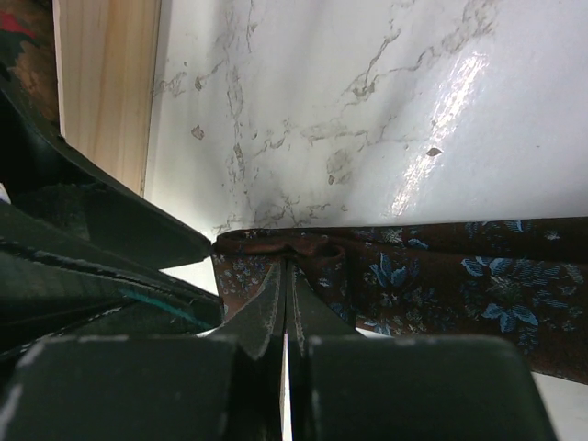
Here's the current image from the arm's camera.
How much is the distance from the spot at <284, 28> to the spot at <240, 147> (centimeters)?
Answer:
6 cm
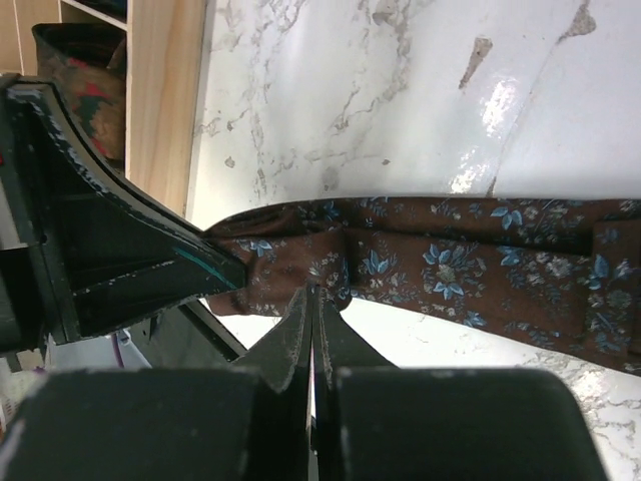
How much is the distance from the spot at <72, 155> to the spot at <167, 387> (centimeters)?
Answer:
13 cm
